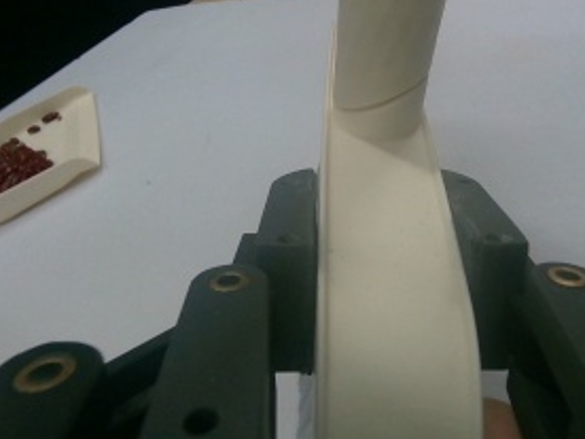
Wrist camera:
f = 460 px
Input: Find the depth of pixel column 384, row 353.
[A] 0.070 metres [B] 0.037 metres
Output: [A] 0.070 metres
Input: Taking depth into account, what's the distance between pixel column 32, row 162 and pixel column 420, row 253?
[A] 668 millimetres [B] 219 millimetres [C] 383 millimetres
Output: [C] 383 millimetres
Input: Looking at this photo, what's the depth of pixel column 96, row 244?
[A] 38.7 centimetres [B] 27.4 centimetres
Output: [B] 27.4 centimetres
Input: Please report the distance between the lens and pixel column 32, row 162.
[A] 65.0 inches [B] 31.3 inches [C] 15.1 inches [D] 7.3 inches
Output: [C] 15.1 inches
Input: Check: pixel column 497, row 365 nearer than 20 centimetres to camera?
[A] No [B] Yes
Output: [B] Yes
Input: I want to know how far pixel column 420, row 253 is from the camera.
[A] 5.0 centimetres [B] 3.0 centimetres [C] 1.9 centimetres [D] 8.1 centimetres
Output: [D] 8.1 centimetres
